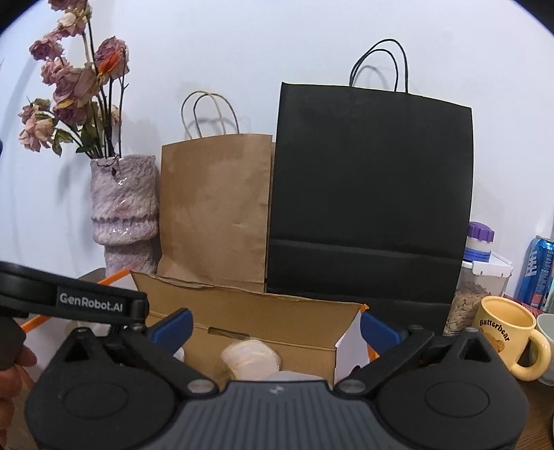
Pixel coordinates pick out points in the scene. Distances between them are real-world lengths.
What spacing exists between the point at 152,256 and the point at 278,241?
0.886 ft

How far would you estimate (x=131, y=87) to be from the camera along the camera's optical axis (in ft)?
1.355

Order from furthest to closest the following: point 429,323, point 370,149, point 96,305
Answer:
point 429,323, point 370,149, point 96,305

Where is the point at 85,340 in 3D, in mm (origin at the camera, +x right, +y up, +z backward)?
(-67, -31, -67)

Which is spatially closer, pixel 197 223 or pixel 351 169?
pixel 351 169

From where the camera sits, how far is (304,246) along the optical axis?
12.36 inches

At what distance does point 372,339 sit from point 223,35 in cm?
52.9

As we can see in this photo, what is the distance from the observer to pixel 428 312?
0.297 metres

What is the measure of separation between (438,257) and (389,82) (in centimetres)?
29.1

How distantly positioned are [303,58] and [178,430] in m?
0.475

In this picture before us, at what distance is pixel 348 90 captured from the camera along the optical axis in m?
0.261

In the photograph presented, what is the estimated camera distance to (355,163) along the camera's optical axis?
0.279 metres

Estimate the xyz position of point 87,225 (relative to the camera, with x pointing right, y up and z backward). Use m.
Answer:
(-0.499, 0.065, -0.535)

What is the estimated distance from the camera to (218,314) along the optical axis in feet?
1.067

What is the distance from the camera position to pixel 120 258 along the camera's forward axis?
1.284 ft

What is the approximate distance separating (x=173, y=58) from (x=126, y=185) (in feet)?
0.939

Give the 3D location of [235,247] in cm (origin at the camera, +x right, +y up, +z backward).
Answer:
(-6.1, 0.4, -37.2)

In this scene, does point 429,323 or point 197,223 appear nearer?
point 429,323

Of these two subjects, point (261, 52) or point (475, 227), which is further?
point (261, 52)

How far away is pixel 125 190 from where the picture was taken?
35.6 cm

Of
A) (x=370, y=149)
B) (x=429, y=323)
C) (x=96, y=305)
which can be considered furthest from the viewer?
(x=429, y=323)

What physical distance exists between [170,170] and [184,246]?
134 millimetres

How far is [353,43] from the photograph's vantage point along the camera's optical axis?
318mm
